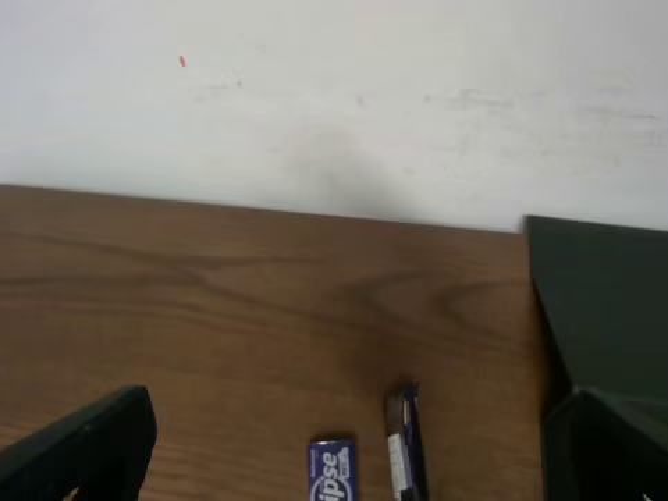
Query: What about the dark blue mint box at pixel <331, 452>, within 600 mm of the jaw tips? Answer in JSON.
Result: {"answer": true}
